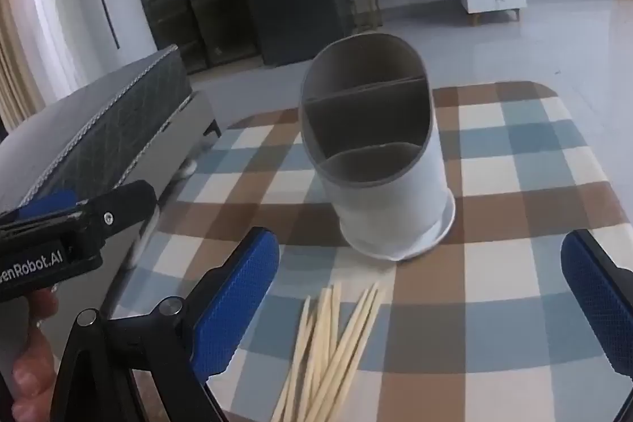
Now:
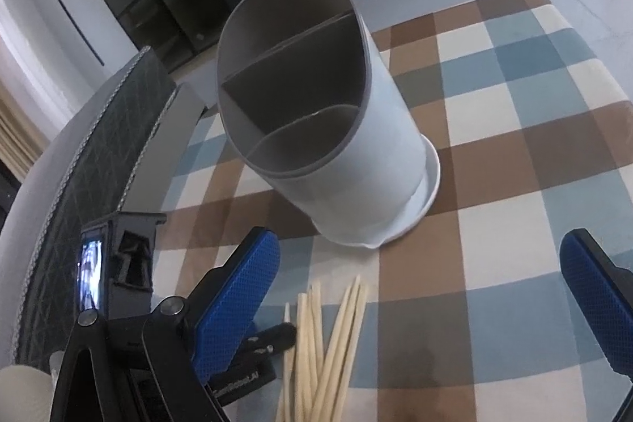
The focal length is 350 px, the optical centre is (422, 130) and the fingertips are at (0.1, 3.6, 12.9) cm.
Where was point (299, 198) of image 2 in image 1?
[346, 208]
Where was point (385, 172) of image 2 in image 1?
[419, 202]
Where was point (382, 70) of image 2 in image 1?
[435, 124]
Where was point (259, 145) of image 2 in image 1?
[331, 159]
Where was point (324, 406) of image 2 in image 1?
[331, 386]
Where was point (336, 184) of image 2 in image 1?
[383, 202]
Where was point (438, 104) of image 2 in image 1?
[456, 163]
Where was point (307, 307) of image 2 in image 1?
[328, 300]
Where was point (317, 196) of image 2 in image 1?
[363, 209]
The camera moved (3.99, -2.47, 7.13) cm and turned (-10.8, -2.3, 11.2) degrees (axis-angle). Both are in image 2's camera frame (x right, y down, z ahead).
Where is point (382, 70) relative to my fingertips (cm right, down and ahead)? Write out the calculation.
In image 1: (435, 124)
Lens distortion: small
Without the rotation = (435, 124) rotated by (10.8, 2.3, -11.2) degrees = (441, 53)
Parallax in x = 441 - 382 = 59 px
Pixels from centre = 441 - 422 = 19 px
Depth = (focal length * move right - pixels from centre * move ahead) / parallax = (350 * 3.99 - 19 * 7.13) / 59 = (1396.5 - 135.47) / 59 = 1261.03 / 59 = 21.4 cm
Right of the camera = (x - centre x) * depth / focal length = (382 - 422) * 21.4 / 350 = -2.4 cm
Down from the camera = (y - centre y) * depth / focal length = (70 - 130) * 21.4 / 350 = -3.7 cm
From the fingertips = (right, down, depth) - fingertips = (-2.4, -3.7, 21.4) - (0.1, 3.6, 12.9) = (-2.5, -7.3, 8.5) cm
Between the fingers? no
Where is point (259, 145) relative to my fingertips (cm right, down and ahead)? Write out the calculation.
In image 1: (331, 159)
Lens distortion: too large to triangulate
Depth ≈ 19.9 cm
Right of the camera ≈ -10.1 cm
Down from the camera ≈ 0.9 cm
From the fingertips = (right, down, depth) - fingertips = (-10.1, 0.9, 19.9) - (0.1, 3.6, 12.9) = (-10.2, -2.7, 7.0) cm
Between the fingers? no
